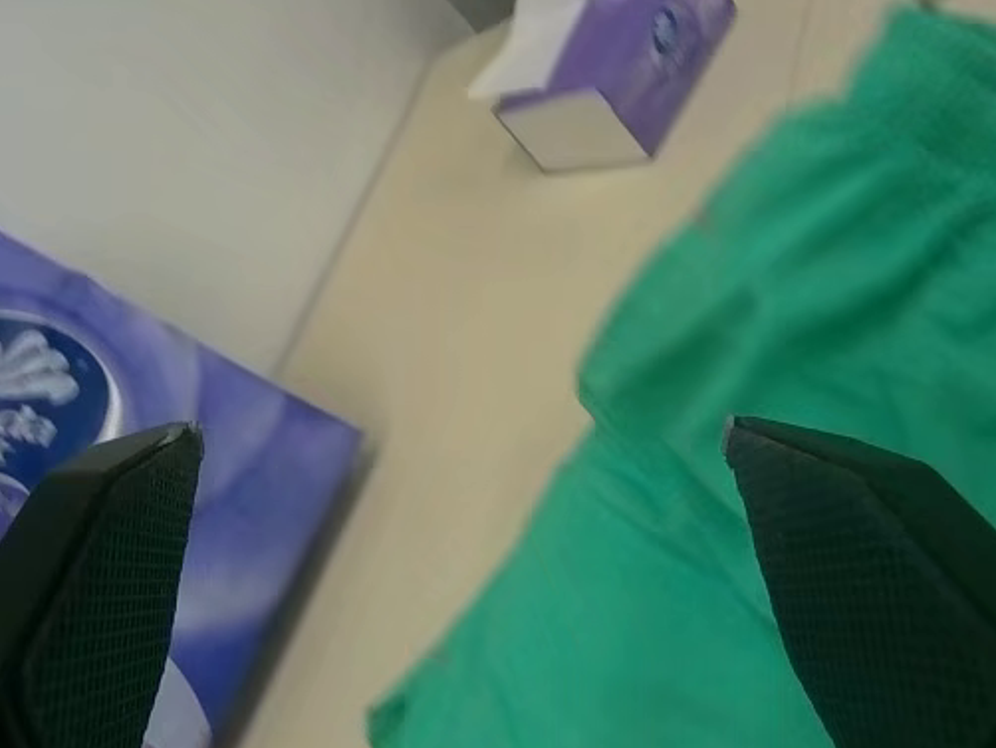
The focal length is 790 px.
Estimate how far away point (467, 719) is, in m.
0.27
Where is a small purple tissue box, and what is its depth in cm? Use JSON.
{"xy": [645, 36], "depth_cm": 44.8}
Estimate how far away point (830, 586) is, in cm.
8.0
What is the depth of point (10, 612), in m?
0.06
